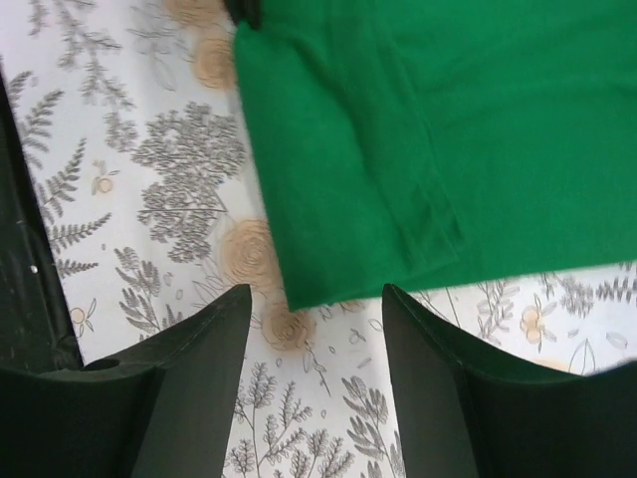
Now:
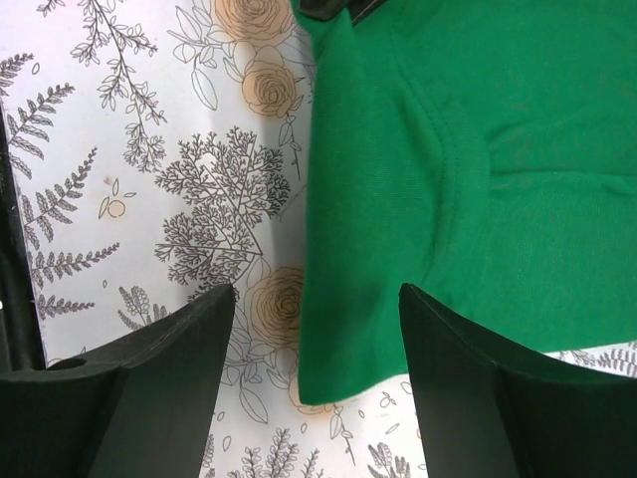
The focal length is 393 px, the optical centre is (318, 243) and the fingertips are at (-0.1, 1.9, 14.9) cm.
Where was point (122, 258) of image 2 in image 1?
[114, 225]
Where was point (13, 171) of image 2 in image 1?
[28, 167]
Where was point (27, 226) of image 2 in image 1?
[43, 207]
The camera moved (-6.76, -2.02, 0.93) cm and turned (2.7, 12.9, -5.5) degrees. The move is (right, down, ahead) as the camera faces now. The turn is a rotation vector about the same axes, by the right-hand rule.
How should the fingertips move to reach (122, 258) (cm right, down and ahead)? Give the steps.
In image 1: (114, 225)
Lens distortion: small
Corrected for the turn = (114, 225) rotated by (-2.7, -12.9, 5.5) degrees = (-12, 215)
Disparity in x = -12 - 122 = -134 px
Pixels from centre = -12 - 318 = -330 px
Depth = (focal length × move right - pixels from centre × move ahead) / disparity = (393 × (-6.76) - (-330) × 0.93) / (-134) = (-2656.68 - (-306.9)) / (-134) = -2349.78 / (-134) = 17.5 cm
Right of the camera = (x - centre x) × depth / focal length = (122 - 318) × 17.5 / 393 = -8.7 cm
Down from the camera = (y - centre y) × depth / focal length = (258 - 243) × 17.5 / 393 = 0.7 cm
From the fingertips = (right, down, depth) - fingertips = (-8.7, 0.7, 17.5) - (-0.1, 1.9, 14.9) = (-8.6, -1.2, 2.6) cm
If I closed now, would that point be between the fingertips? no
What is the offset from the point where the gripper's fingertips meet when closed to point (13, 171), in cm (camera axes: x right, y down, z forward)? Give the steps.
In image 1: (28, 167)
Lens distortion: small
Corrected for the turn = (28, 167) rotated by (-2.7, -12.9, 5.5) degrees = (-124, 133)
Disparity in x = -124 - 13 = -137 px
Pixels from centre = -124 - 318 = -442 px
Depth = (focal length × move right - pixels from centre × move ahead) / disparity = (393 × (-6.76) - (-442) × 0.93) / (-137) = (-2656.68 - (-411.06)) / (-137) = -2245.62 / (-137) = 16.4 cm
Right of the camera ≈ -13.0 cm
Down from the camera ≈ -3.0 cm
From the fingertips = (right, down, depth) - fingertips = (-13.0, -3.0, 16.4) - (-0.1, 1.9, 14.9) = (-12.9, -4.9, 1.5) cm
If I closed now, would that point be between the fingertips? no
